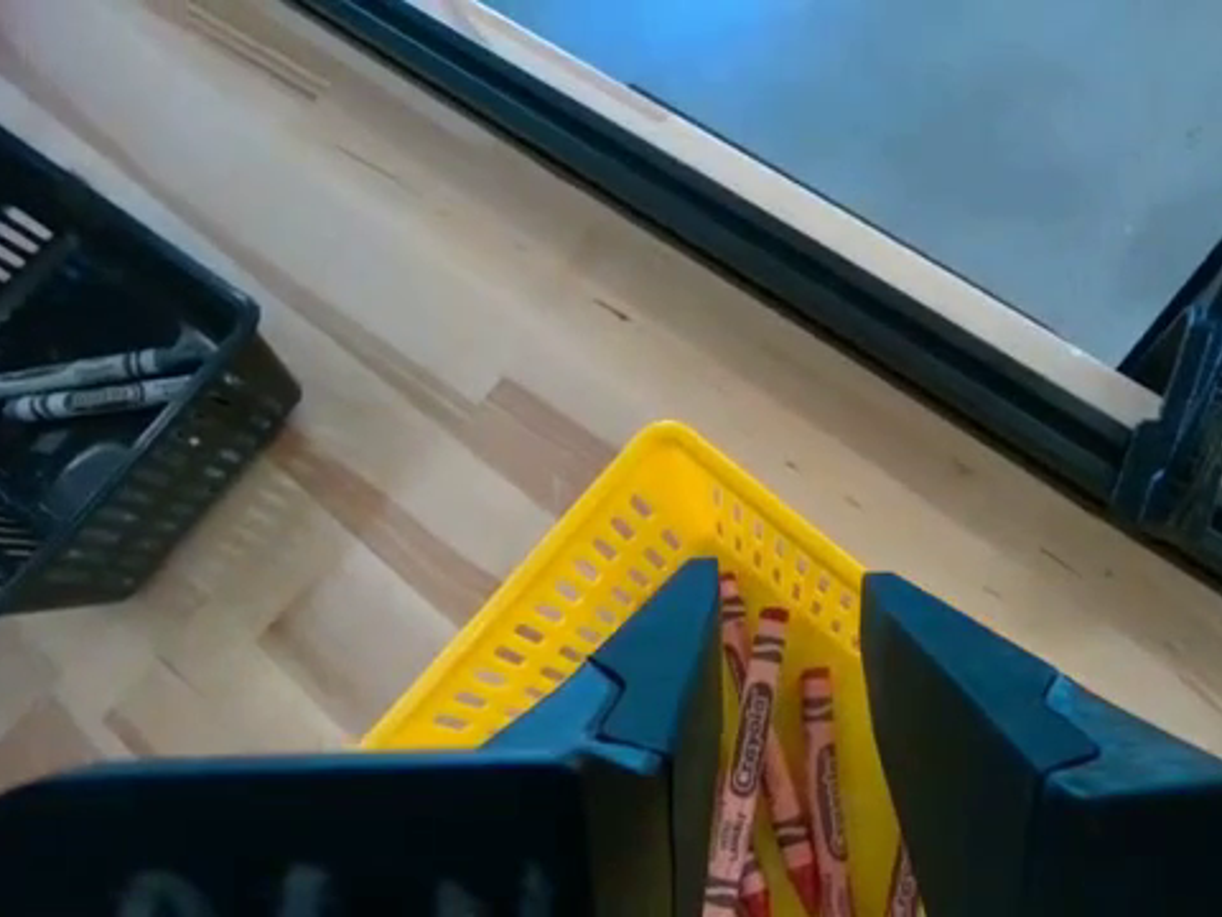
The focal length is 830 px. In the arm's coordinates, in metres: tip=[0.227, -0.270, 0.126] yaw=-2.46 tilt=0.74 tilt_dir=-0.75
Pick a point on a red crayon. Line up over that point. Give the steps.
Red crayon: at (787, 816)
Where the gripper would land: (827, 693)
Error right in the picture ≈ -0.011 m
Error up in the picture ≈ -0.031 m
Picture right, in the arm's axes = (cos(yaw), sin(yaw)) = (cos(-2.46), sin(-2.46)) = (-0.777, -0.630)
Picture up, in the arm's axes = (-sin(yaw), cos(yaw)) = (0.630, -0.777)
Move = error right · picture right + error up · picture up = -0.011 · (-0.777, -0.630) + (-0.031) · (0.630, -0.777) = (-0.011, 0.031) m
Goal = tip + move = (0.227, -0.270) + (-0.011, 0.031) = (0.216, -0.239) m
Length of the move = √((-0.011)² + 0.031²) = 0.033 m
Lined up already (within 0.02 m)? 0.033 ≥ 0.02, so no
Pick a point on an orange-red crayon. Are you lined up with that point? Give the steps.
Orange-red crayon: at (815, 676)
Where the gripper would land: (827, 693)
Error right in the picture ≈ -0.003 m
Error up in the picture ≈ 0.005 m
Picture right, in the arm's axes = (cos(yaw), sin(yaw)) = (cos(-2.46), sin(-2.46)) = (-0.777, -0.630)
Picture up, in the arm's axes = (-sin(yaw), cos(yaw)) = (0.630, -0.777)
Move = error right · picture right + error up · picture up = -0.003 · (-0.777, -0.630) + 0.005 · (0.630, -0.777) = (0.005, -0.002) m
Goal = tip + move = (0.227, -0.270) + (0.005, -0.002) = (0.232, -0.272) m
Length of the move = √(0.005² + (-0.002)²) = 0.005 m
Lined up (within 0.02 m)? 0.005 < 0.02, so yes
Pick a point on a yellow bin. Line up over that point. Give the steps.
Yellow bin: at (675, 508)
Where the gripper would land: (827, 693)
Error right in the picture ≈ -0.039 m
Error up in the picture ≈ 0.047 m
Picture right, in the arm's axes = (cos(yaw), sin(yaw)) = (cos(-2.46), sin(-2.46)) = (-0.777, -0.630)
Picture up, in the arm's axes = (-sin(yaw), cos(yaw)) = (0.630, -0.777)
Move = error right · picture right + error up · picture up = -0.039 · (-0.777, -0.630) + 0.047 · (0.630, -0.777) = (0.060, -0.012) m
Goal = tip + move = (0.227, -0.270) + (0.060, -0.012) = (0.287, -0.282) m
Length of the move = √(0.060² + (-0.012)²) = 0.061 m
Lined up already (within 0.02 m)? 0.061 ≥ 0.02, so no
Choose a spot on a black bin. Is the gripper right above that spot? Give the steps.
Black bin: at (19, 472)
Where the gripper would land: (827, 693)
Error right in the picture ≈ -0.272 m
Error up in the picture ≈ 0.073 m
Picture right, in the arm's axes = (cos(yaw), sin(yaw)) = (cos(-2.46), sin(-2.46)) = (-0.777, -0.630)
Picture up, in the arm's axes = (-sin(yaw), cos(yaw)) = (0.630, -0.777)
Move = error right · picture right + error up · picture up = -0.272 · (-0.777, -0.630) + 0.073 · (0.630, -0.777) = (0.257, 0.115) m
Goal = tip + move = (0.227, -0.270) + (0.257, 0.115) = (0.484, -0.155) m
Length of the move = √(0.257² + 0.115²) = 0.282 m
Lined up (within 0.02 m)? 0.282 ≥ 0.02, so no
